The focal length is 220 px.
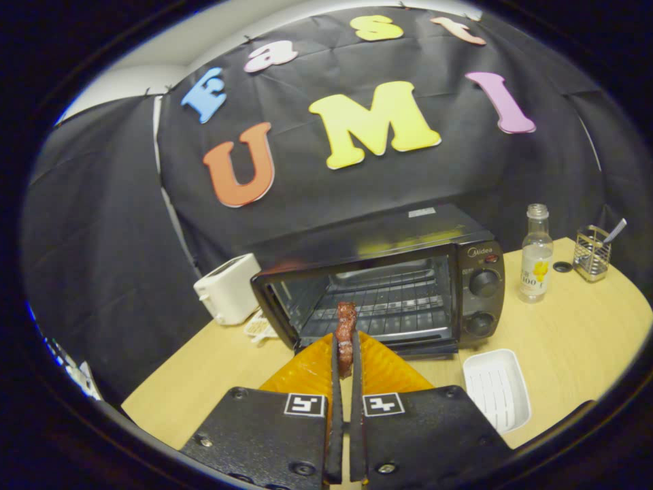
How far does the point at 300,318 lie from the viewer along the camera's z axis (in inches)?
14.89

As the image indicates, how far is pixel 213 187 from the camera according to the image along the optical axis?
741 millimetres

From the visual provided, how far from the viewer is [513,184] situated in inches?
18.55

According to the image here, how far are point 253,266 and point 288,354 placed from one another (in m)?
0.357

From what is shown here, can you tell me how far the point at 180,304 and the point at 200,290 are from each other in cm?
24.5

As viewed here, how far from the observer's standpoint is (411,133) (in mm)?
536

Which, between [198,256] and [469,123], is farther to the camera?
[198,256]

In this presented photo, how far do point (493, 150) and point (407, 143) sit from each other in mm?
280

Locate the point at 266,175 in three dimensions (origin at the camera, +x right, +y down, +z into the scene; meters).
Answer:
(-0.204, -0.267, 0.693)

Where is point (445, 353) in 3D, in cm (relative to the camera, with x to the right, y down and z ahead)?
(17.2, 18.2, 25.3)

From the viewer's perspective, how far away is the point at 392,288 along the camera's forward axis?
442 millimetres

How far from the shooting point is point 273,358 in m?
0.393

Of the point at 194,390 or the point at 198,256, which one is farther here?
the point at 198,256

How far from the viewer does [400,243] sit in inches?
10.76

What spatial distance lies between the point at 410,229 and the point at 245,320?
53.2cm

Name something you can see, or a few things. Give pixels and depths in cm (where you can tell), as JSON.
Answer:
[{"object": "glass bottle", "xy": [535, 256]}, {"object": "wire holder", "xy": [591, 254]}, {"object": "white ribbed tray", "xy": [496, 388], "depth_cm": 15.3}, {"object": "black electric oven", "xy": [479, 284], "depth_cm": 20.9}]

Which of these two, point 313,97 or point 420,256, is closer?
point 420,256

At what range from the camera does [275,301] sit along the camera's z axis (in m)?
0.334
